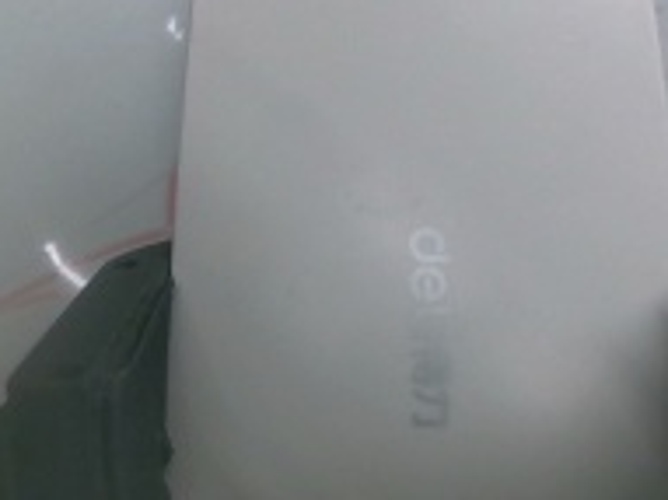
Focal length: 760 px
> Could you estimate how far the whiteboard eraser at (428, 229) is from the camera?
Estimated at 3.5 inches.
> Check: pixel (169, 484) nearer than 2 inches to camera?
No.
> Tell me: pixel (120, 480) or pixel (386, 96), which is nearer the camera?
That would be pixel (120, 480).
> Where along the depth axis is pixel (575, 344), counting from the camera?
3.3 inches or so.
